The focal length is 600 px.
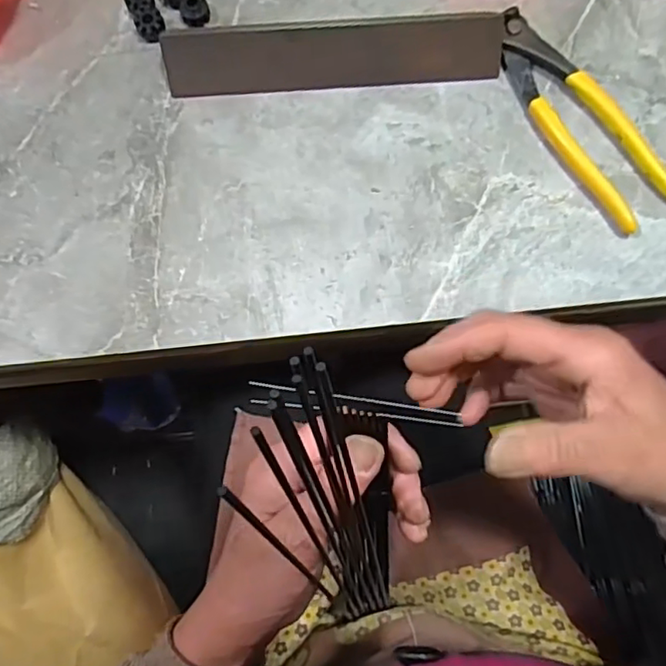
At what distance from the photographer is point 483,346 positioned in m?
0.277

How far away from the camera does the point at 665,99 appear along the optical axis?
0.419 meters

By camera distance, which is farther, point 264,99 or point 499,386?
point 264,99

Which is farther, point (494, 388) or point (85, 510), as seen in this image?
point (85, 510)

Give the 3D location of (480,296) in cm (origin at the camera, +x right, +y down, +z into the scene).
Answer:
(9.2, -2.1, 38.0)

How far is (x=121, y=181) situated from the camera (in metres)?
0.396

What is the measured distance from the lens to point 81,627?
0.777 metres

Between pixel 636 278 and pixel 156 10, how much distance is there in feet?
1.185

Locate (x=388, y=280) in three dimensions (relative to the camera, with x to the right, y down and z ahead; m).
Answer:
(0.035, -0.031, 0.382)

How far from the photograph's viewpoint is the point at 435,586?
479mm

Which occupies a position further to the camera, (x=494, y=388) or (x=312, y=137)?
(x=312, y=137)

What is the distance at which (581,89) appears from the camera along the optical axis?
1.343ft

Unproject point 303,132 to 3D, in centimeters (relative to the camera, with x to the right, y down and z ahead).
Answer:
(-2.0, -13.1, 40.8)

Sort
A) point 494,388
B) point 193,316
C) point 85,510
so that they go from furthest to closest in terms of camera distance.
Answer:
point 85,510, point 193,316, point 494,388

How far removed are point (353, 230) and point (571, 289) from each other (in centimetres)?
14.3

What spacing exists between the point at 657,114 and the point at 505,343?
24.8 cm

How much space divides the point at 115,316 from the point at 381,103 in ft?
0.734

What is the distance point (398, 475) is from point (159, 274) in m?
0.197

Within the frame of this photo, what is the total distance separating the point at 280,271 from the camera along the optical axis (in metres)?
0.382

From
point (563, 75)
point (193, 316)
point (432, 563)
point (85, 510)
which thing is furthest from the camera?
point (85, 510)

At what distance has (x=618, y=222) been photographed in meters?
0.389

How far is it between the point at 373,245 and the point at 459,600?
29.1 cm

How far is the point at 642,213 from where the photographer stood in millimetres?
397
